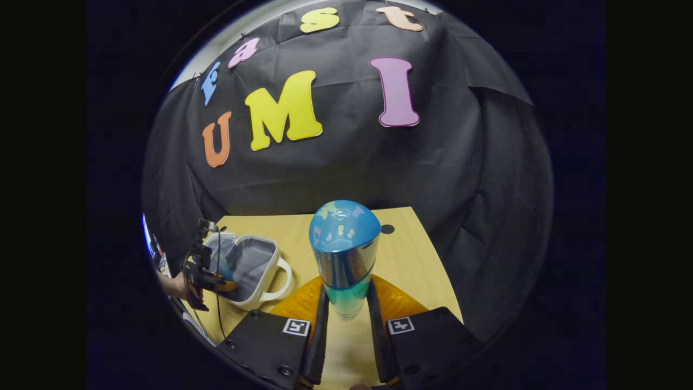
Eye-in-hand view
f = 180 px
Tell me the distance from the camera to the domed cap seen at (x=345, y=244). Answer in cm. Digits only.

7.5

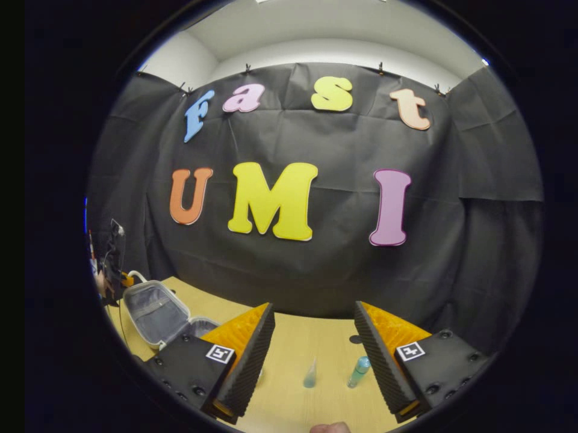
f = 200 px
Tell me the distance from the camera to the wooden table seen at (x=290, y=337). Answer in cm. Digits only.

55.9

